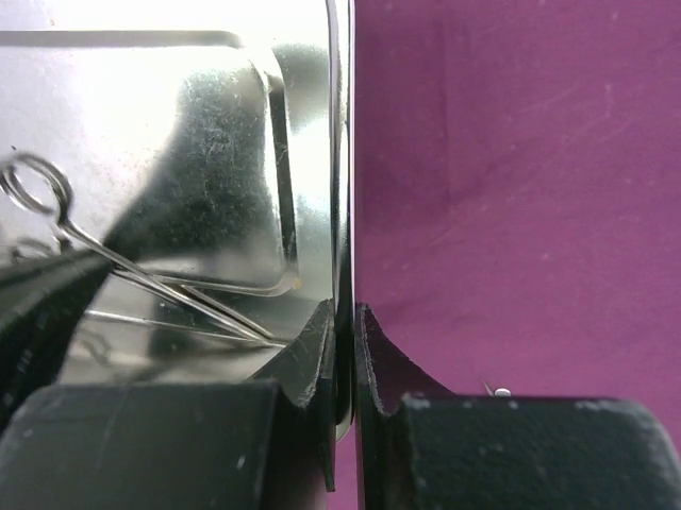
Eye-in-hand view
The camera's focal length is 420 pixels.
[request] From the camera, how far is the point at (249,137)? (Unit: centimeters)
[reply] ~13.4 centimeters
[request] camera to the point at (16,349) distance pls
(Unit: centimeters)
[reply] ~12.5 centimeters
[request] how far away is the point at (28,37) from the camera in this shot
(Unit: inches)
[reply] ~5.2 inches
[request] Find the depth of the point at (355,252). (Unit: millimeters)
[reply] ~232 millimeters
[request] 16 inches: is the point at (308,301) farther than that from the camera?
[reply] No
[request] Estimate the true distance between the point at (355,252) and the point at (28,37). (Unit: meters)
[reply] ~0.160 meters
